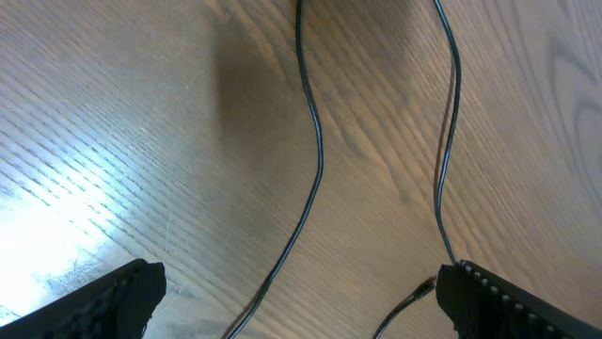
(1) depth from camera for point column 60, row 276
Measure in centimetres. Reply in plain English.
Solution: Its depth is about 21.6 centimetres.
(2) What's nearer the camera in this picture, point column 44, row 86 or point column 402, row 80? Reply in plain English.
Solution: I'd say point column 44, row 86.
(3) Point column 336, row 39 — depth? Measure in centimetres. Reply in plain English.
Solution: About 25.1 centimetres from the camera.
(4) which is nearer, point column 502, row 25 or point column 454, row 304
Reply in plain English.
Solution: Point column 454, row 304, I think.
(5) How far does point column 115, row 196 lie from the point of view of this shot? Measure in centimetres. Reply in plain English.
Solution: The depth is 21.8 centimetres.
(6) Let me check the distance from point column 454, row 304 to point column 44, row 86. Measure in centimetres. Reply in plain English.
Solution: Estimated: 25.0 centimetres.
